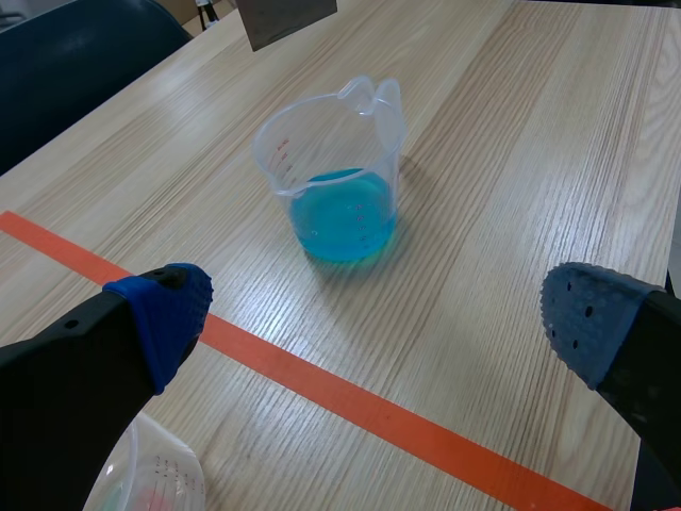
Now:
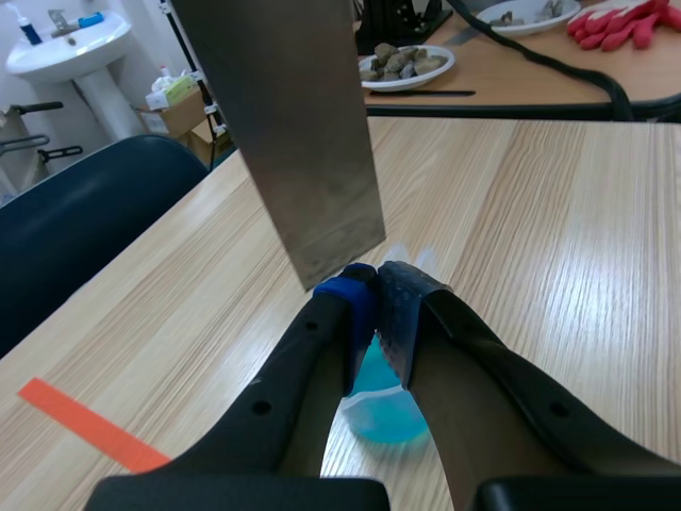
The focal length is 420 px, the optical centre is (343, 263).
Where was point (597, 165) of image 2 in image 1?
[585, 43]
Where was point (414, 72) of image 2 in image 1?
out of view
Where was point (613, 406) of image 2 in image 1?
[550, 241]
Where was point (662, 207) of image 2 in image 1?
[639, 81]
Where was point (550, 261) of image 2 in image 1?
[519, 124]
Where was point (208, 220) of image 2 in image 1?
[186, 81]
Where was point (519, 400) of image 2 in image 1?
on the gripper
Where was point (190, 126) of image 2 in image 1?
[181, 20]
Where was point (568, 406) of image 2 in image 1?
on the gripper
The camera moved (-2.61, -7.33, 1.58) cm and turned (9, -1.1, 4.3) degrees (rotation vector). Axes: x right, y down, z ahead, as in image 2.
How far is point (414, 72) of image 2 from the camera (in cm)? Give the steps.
Same point in image 1: out of view, so can't triangulate
Depth ~ 68.6 cm
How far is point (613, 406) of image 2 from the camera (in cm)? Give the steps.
Same point in image 1: (550, 241)
Lens distortion: small
Without the rotation = (550, 241) rotated by (-9, 1.1, -4.3) degrees = (561, 291)
Parallax in y = 291 - 406 = -115 px
Pixels from centre = 291 - 263 = 28 px
Depth = (focal length * move down - pixels from centre * move ahead) / parallax = (420 * (-7.33) - 28 * 1.58) / (-115) = (-3078.6 - 44.24) / (-115) = -3122.84 / (-115) = 27.2 cm
